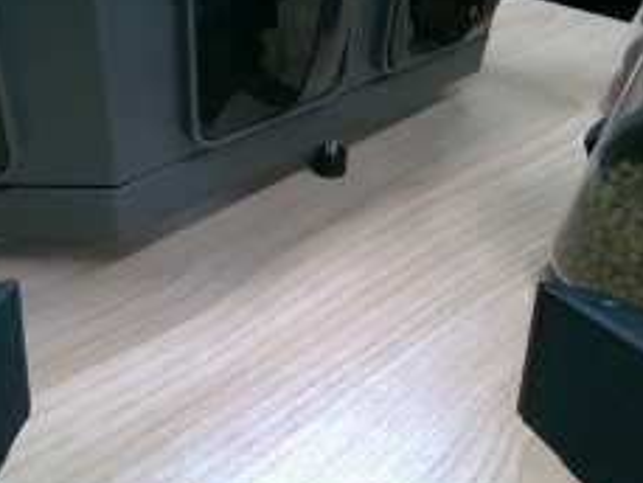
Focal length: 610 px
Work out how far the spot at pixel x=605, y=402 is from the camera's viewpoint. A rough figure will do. roughly 8cm
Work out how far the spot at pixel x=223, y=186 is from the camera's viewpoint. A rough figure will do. roughly 19cm
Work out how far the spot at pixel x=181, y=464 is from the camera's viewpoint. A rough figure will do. roughly 13cm
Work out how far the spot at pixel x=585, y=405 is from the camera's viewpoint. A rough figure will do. roughly 8cm
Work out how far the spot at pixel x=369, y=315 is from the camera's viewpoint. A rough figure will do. roughly 18cm
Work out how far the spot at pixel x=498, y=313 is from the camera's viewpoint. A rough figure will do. roughly 19cm
